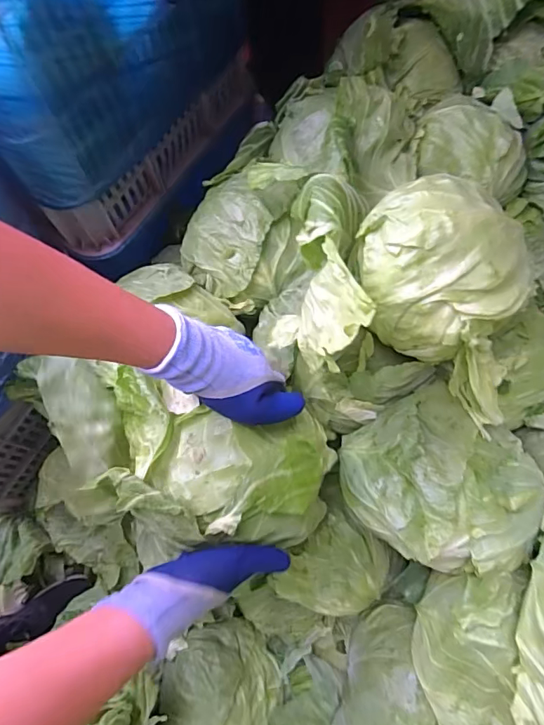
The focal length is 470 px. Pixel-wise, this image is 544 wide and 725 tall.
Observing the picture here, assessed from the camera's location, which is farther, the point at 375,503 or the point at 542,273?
the point at 542,273

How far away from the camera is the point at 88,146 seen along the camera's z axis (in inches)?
20.56

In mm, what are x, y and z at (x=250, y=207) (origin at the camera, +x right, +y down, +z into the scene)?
(-23, -169, 516)

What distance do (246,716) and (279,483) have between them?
36.5 cm

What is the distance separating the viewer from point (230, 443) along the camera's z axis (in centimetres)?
43.0

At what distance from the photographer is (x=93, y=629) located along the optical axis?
1.153 ft

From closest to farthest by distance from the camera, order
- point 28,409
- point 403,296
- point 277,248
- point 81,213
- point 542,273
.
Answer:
1. point 403,296
2. point 277,248
3. point 81,213
4. point 542,273
5. point 28,409

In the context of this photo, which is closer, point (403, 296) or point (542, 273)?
point (403, 296)

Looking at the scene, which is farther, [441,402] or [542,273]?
[542,273]

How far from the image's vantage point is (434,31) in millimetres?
630

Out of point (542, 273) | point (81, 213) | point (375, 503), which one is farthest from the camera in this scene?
point (542, 273)

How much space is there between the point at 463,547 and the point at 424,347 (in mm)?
188

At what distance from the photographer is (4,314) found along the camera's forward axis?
271 mm

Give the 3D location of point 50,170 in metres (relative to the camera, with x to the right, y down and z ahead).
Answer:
(-0.240, -0.209, 0.516)

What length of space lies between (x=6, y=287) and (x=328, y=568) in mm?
458

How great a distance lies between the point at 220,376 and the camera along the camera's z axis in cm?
37.6

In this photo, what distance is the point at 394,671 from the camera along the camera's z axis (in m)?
0.497

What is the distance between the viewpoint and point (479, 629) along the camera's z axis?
1.361 ft

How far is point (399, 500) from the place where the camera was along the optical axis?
439 mm

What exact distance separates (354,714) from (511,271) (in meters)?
0.467

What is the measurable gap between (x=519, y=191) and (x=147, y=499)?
23.39 inches

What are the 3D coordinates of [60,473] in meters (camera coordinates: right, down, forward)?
(-0.306, 0.160, 0.686)

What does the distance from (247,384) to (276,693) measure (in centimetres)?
45.1
